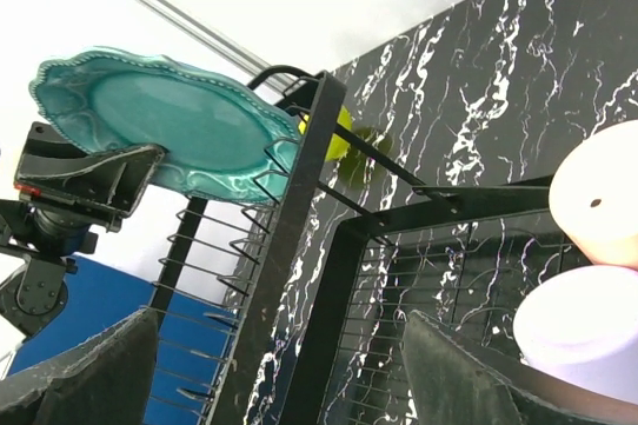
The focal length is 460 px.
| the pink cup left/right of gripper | right |
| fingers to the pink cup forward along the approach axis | 7.3 cm |
